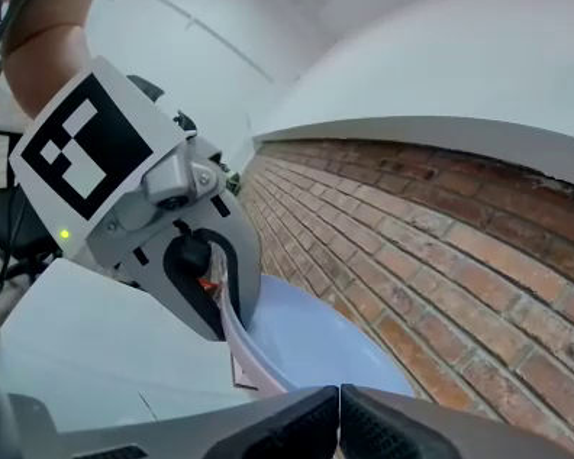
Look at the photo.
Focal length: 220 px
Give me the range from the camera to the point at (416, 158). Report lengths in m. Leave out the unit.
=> 0.586
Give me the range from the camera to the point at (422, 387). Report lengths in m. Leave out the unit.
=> 0.270
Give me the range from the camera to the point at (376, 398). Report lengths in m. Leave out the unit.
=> 0.070
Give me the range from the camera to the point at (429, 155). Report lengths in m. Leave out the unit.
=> 0.548
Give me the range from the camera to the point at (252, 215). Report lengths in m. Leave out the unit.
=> 1.584
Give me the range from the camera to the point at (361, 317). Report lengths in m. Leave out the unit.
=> 0.461
